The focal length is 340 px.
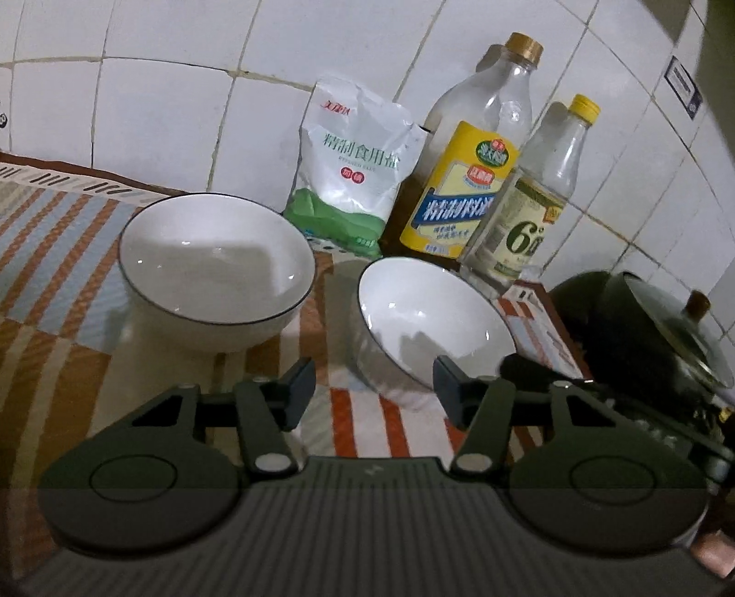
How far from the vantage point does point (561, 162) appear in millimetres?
297

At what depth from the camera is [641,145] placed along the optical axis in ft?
1.106

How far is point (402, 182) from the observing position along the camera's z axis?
0.322m

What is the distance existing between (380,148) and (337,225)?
81 mm

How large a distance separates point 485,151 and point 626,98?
252 millimetres

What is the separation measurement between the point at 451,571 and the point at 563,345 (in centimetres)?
41.2

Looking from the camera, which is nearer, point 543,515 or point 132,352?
point 543,515

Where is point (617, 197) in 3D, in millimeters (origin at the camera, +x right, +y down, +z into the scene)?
(359, -125, 393)

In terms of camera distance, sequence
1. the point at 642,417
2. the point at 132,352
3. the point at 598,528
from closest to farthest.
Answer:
1. the point at 598,528
2. the point at 642,417
3. the point at 132,352

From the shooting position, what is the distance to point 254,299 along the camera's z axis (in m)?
0.237

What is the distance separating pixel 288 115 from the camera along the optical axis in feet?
0.946

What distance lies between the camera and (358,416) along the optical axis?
20.3 centimetres

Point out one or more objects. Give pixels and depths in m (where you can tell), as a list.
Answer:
- salt bag (352, 175): 0.299 m
- desk (55, 322)

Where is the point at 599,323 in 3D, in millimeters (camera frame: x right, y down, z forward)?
(309, 54, 387)

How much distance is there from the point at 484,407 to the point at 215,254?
21.4 cm

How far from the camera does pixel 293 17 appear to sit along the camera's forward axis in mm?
225

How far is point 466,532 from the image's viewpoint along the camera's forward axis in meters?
0.041

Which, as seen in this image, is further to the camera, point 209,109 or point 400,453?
point 209,109
